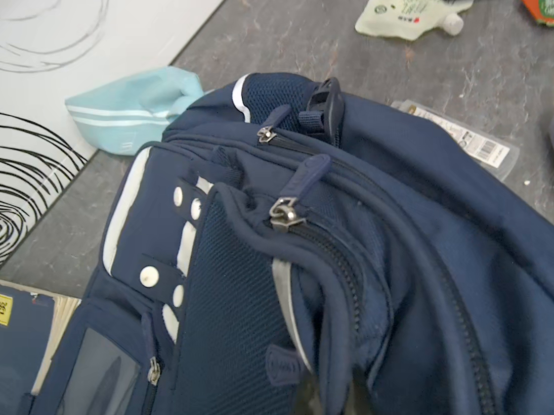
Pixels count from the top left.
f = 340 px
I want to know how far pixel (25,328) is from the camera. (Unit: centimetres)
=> Depth: 44.4 centimetres.
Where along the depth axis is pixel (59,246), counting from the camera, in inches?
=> Close to 20.3 inches.
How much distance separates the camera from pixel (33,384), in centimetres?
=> It's 41.5 centimetres away.
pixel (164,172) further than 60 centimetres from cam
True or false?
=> False.
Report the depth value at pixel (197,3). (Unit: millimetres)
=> Around 621 millimetres.
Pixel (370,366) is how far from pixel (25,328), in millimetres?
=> Around 463 millimetres, point to point.
